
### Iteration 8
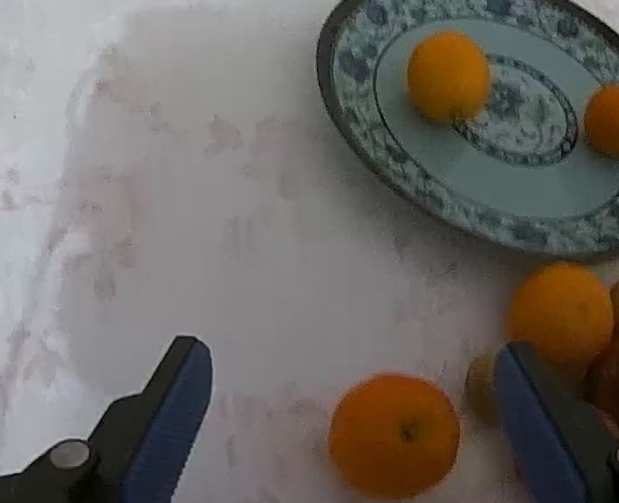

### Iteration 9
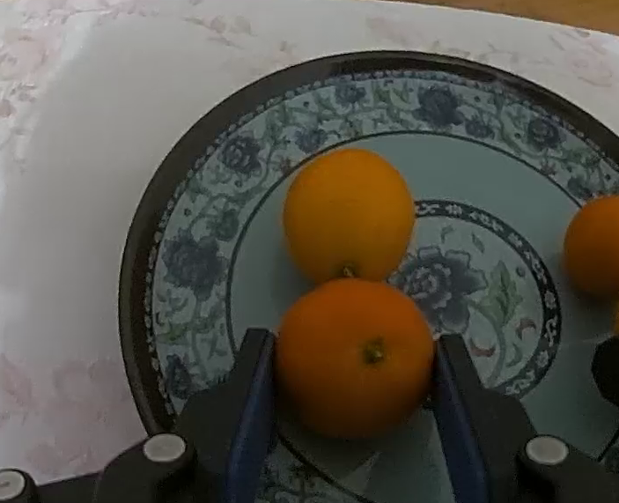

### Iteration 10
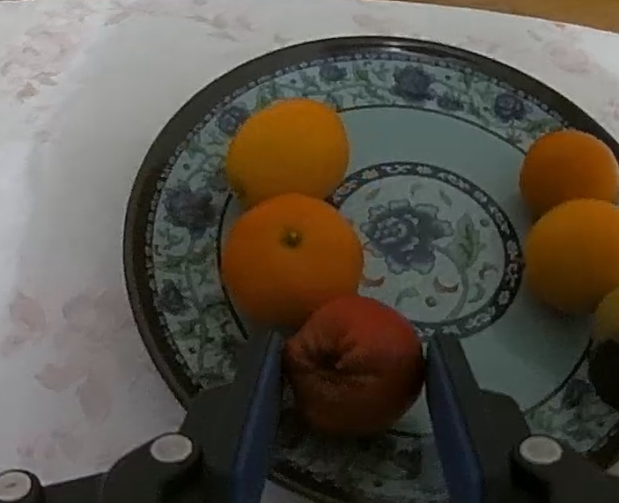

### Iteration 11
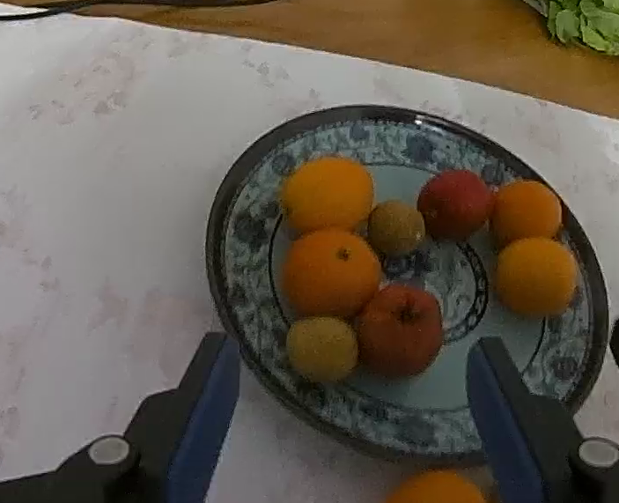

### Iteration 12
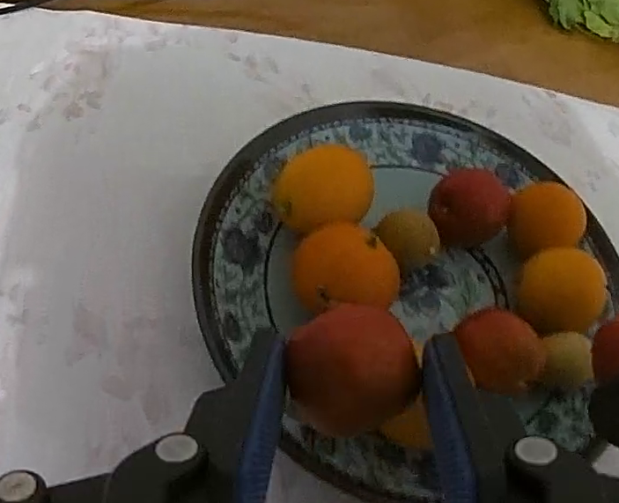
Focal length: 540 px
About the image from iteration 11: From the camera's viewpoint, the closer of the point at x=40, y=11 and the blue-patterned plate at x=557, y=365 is the blue-patterned plate at x=557, y=365.
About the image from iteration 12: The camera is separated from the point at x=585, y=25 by 38 cm.
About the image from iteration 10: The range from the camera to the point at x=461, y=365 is 10 cm.
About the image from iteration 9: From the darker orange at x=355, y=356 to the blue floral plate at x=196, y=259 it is 6 cm.
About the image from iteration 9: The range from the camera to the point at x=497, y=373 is 14 cm.
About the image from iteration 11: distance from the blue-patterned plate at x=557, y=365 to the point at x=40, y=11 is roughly 36 cm
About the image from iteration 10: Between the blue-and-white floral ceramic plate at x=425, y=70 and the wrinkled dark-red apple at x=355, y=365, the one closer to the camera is the wrinkled dark-red apple.
